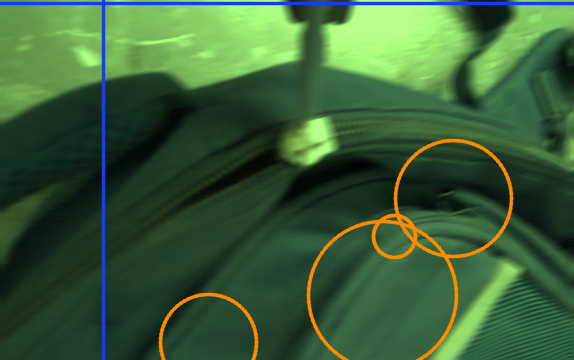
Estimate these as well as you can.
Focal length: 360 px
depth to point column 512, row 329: 13.2 cm
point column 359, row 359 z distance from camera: 11.2 cm
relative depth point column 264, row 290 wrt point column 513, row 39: -13.5 cm
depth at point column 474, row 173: 14.0 cm
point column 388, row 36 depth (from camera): 21.9 cm
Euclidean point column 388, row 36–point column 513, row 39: 10.3 cm
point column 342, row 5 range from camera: 8.8 cm
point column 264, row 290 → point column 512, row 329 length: 9.9 cm
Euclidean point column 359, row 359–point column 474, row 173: 8.1 cm
